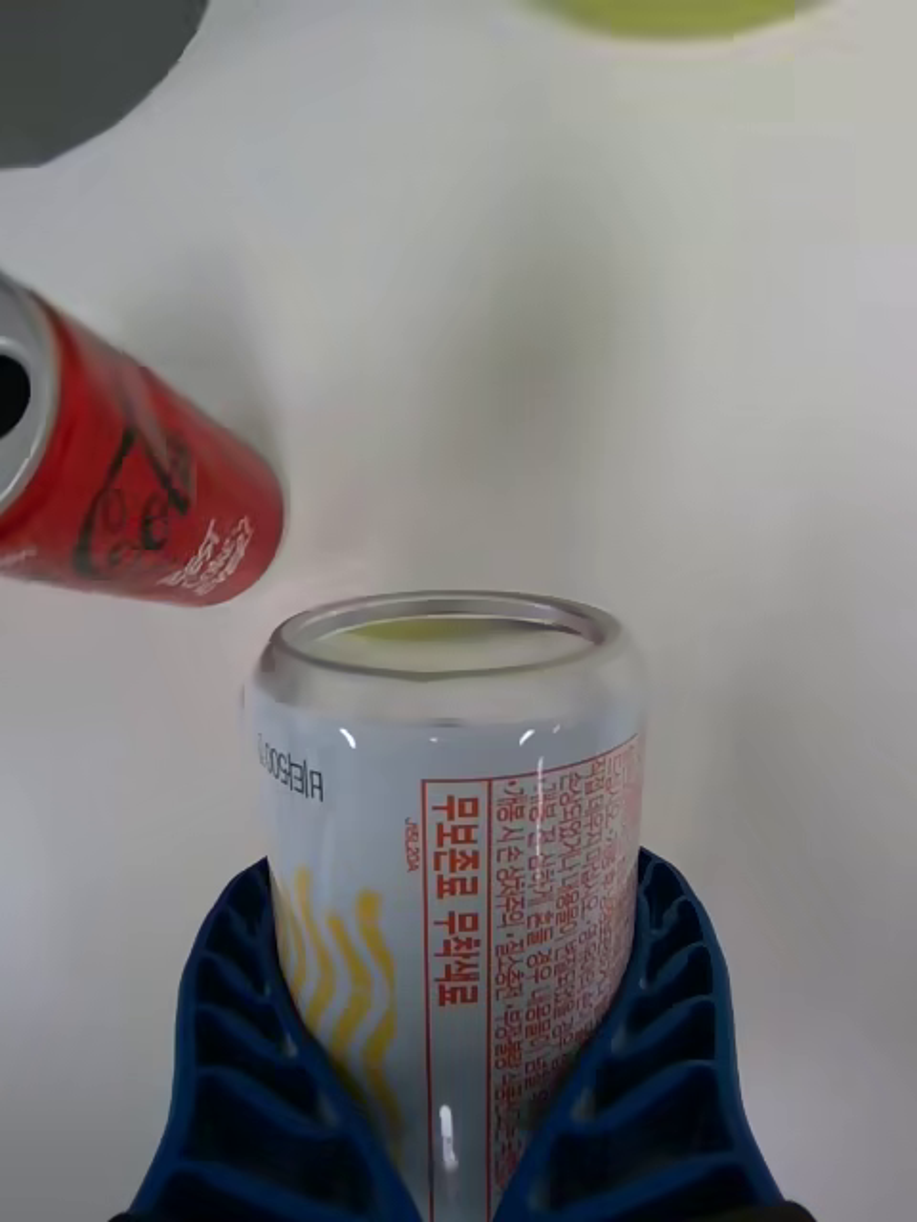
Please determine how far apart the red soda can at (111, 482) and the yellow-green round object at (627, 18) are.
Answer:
It comes to 7.8 inches.
